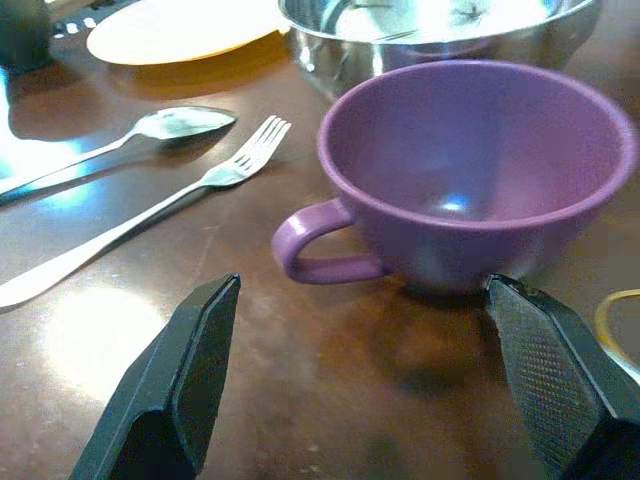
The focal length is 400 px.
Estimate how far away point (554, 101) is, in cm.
14.3
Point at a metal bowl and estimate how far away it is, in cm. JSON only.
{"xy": [343, 42], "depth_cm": 18.7}
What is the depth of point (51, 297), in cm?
19.2
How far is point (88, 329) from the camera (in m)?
0.176
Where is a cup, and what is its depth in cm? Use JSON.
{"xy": [467, 167], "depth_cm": 17.7}
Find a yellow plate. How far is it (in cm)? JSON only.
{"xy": [152, 32], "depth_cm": 40.3}
